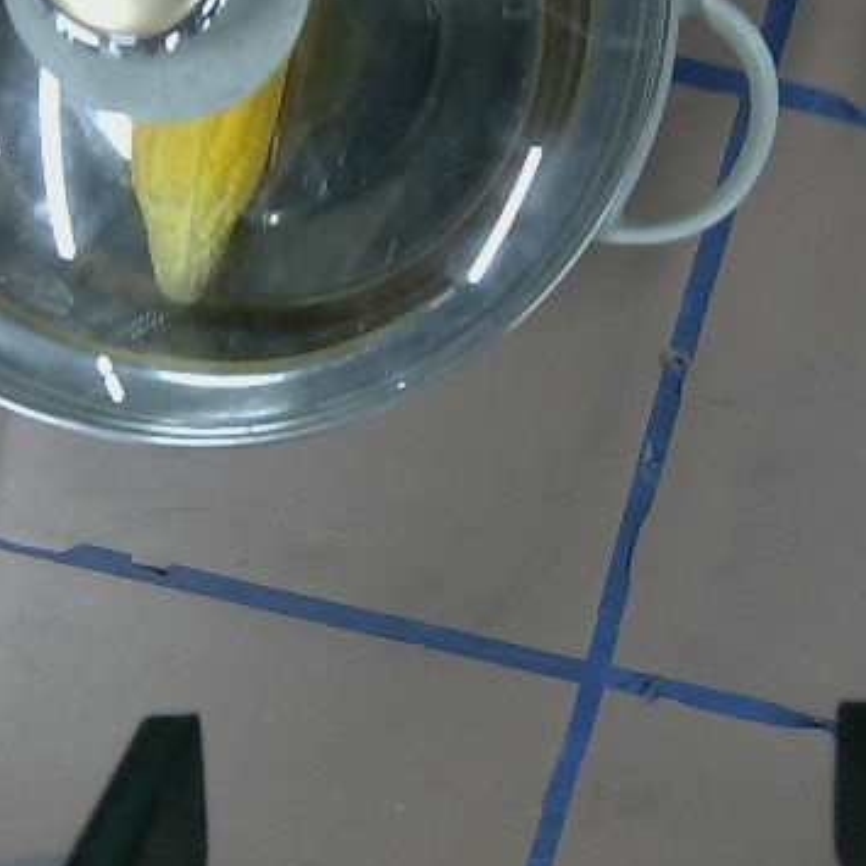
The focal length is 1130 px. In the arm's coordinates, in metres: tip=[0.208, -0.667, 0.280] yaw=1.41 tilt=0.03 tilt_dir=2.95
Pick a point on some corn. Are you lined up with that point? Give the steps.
Corn: at (198, 167)
Going straight down, the gripper lands at: (462, 419)
Gap right in the image ≈ -0.079 m
Gap up in the image ≈ 0.094 m
Image right, in the arm's axes = (cos(yaw), sin(yaw)) = (cos(1.41), sin(1.41)) = (0.160, 0.987)
Image up, in the arm's axes = (-sin(yaw), cos(yaw)) = (-0.987, 0.160)
Move = gap right * image right + gap up * image up = -0.079 * (0.160, 0.987) + 0.094 * (-0.987, 0.160) = (-0.105, -0.063) m
Target = tip + move = (0.208, -0.667) + (-0.105, -0.063) = (0.103, -0.730) m
Length of the move = sqrt((-0.105)^2 + (-0.063)^2) = 0.122 m
Lined up (within 0.02 m)? 0.122 >= 0.02, so no
